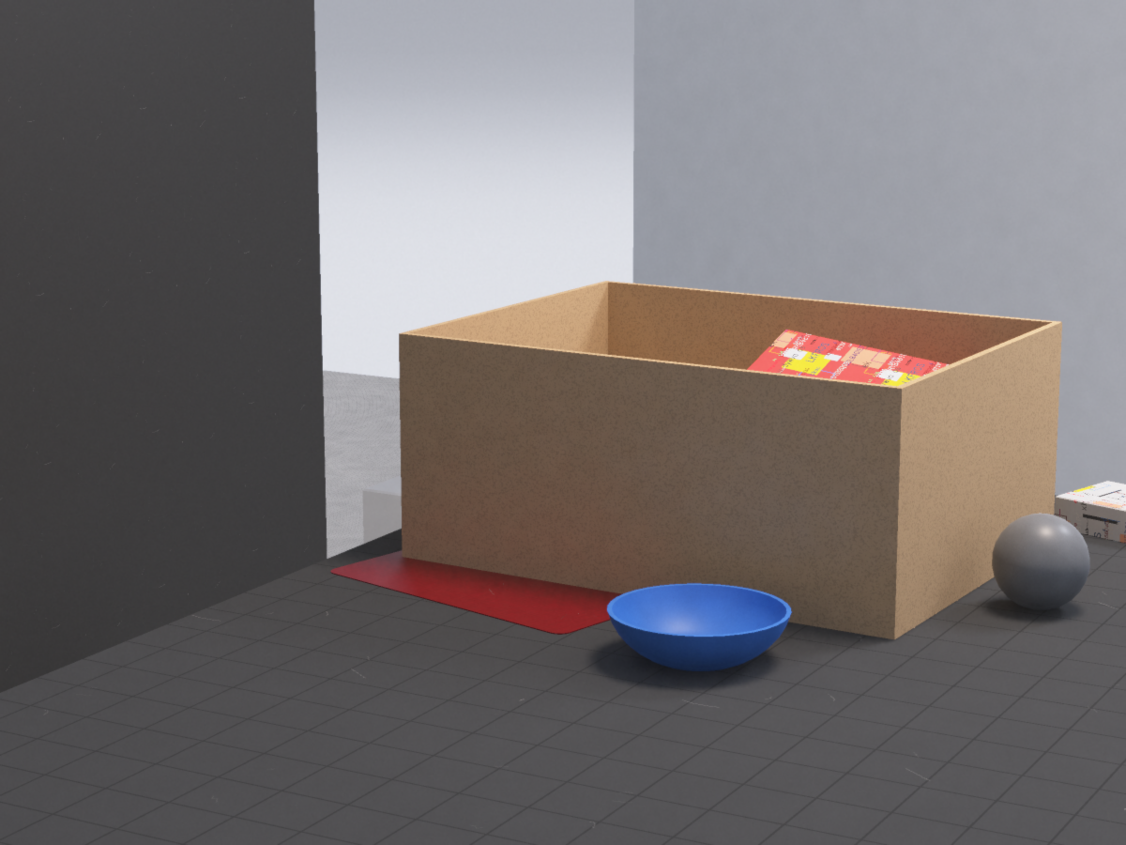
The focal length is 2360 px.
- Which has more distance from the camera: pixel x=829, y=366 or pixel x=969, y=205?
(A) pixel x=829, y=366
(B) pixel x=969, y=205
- B
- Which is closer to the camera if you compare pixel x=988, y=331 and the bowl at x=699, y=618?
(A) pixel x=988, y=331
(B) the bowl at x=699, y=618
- B
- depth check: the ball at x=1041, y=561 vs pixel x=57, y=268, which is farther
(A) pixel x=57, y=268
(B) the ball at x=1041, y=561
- A
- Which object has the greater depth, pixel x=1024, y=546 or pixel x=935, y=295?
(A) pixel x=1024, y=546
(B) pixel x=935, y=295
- B
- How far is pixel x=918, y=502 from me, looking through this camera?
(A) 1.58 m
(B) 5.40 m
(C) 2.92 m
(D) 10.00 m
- A
